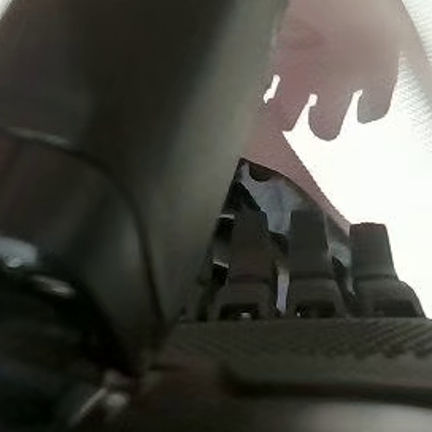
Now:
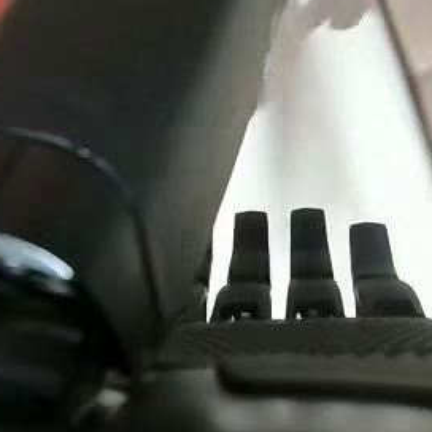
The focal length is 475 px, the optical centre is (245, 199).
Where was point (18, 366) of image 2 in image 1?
on the gripper
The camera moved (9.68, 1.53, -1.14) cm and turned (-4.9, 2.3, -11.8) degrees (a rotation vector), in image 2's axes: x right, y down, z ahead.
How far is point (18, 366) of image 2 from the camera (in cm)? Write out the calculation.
In image 1: it moves with the camera, so can't triangulate
Depth by eye ≈ 5.1 cm
